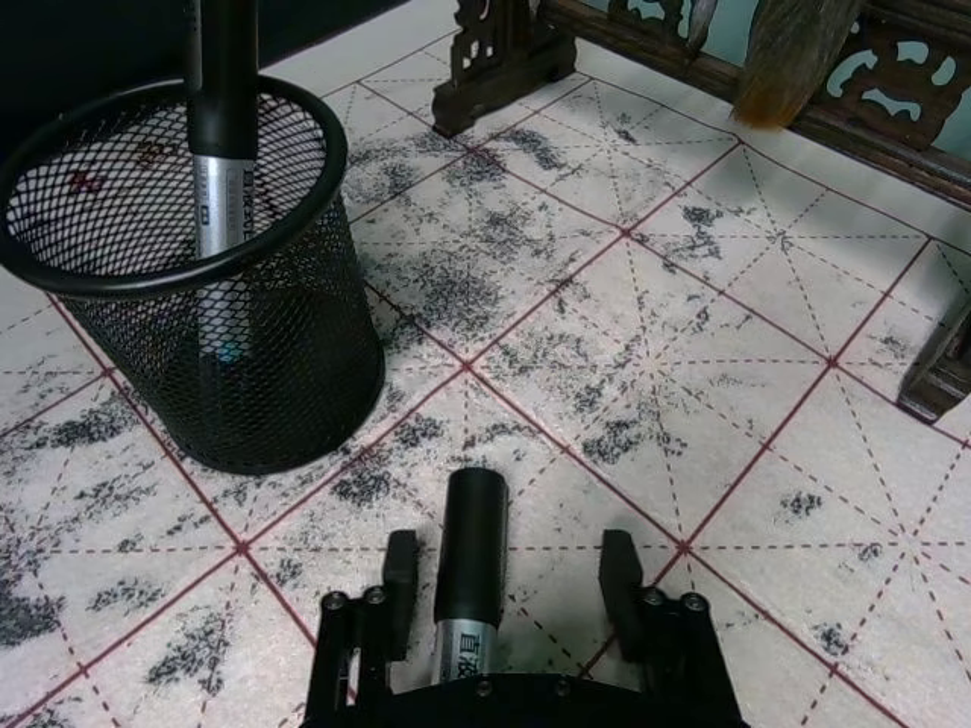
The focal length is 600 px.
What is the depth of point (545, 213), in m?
0.28
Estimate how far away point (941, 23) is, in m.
0.18
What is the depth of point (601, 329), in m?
0.24
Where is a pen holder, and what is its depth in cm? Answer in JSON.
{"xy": [275, 366], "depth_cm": 16.6}
